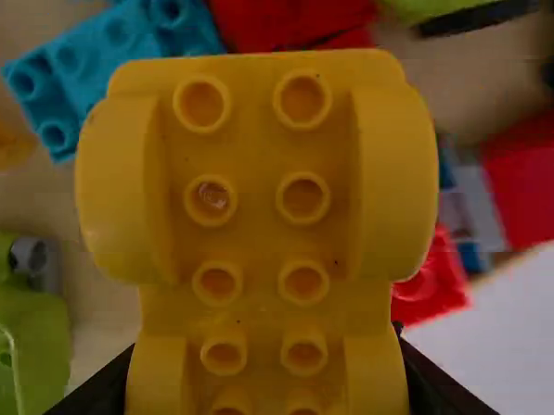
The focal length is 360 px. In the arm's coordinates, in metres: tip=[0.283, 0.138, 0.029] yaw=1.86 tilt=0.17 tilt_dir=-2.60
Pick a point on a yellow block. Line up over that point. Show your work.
Yellow block: at (257, 232)
Spot straight below the gripper: (266, 357)
Error right in the picture ≈ -0.001 m
Error up in the picture ≈ 0.039 m
Picture right, in the arm's axes = (cos(yaw), sin(yaw)) = (cos(1.86), sin(1.86)) = (-0.285, 0.958)
Picture up, in the arm's axes = (-sin(yaw), cos(yaw)) = (-0.958, -0.285)
Move = error right * picture right + error up * picture up = -0.001 * (-0.285, 0.958) + 0.039 * (-0.958, -0.285) = (-0.037, -0.012) m
New position = tip + move = (0.283, 0.138) + (-0.037, -0.012) = (0.246, 0.126) m
Length of the move = sqrt((-0.037)^2 + (-0.012)^2) = 0.039 m
Lined up to begin with (within 0.02 m)? 0.039 >= 0.02, so no
